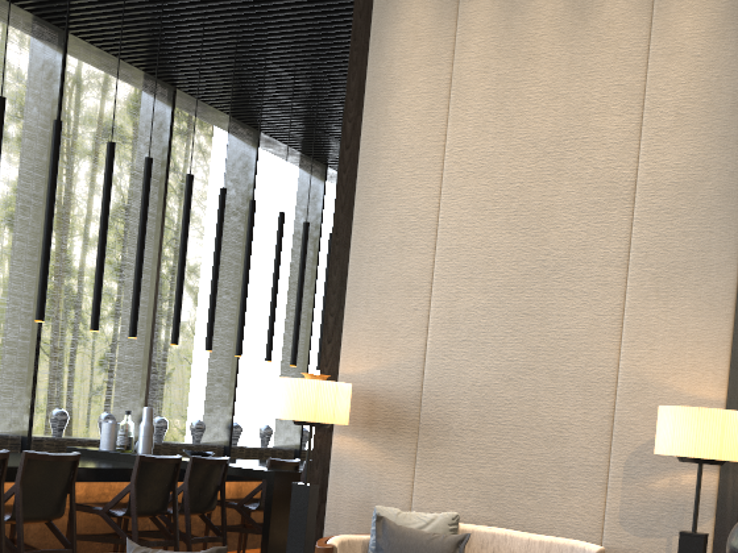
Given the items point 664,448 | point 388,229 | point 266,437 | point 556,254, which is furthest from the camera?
point 266,437

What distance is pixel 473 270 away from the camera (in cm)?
592

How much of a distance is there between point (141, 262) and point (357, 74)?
2.48 m

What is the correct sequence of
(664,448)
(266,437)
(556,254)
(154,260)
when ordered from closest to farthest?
(664,448)
(556,254)
(154,260)
(266,437)

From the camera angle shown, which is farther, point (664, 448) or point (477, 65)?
point (477, 65)

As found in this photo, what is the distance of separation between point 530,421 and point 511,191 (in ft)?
3.72

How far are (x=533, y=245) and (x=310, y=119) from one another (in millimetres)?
5707

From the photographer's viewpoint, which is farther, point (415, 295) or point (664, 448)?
point (415, 295)

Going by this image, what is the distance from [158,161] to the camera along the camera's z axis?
34.2ft

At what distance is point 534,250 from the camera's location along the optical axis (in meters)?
5.81

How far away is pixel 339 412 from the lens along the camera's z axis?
5.72 m

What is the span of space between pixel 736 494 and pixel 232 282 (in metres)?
7.15

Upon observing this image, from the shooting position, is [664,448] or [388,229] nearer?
[664,448]

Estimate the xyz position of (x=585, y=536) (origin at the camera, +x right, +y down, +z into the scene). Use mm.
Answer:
(1015, 1218, 5482)

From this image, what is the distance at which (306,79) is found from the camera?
32.6ft

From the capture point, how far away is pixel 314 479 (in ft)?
20.0

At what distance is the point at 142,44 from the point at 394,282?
416 centimetres

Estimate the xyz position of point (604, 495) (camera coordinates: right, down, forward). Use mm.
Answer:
(1093, 1023, 5483)

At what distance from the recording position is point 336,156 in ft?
41.6

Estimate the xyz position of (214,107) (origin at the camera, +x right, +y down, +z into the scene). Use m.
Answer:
(-1.44, -1.56, 11.02)

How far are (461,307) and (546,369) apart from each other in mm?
534

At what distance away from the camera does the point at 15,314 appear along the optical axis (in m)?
8.94

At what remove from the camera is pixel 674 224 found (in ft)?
18.2
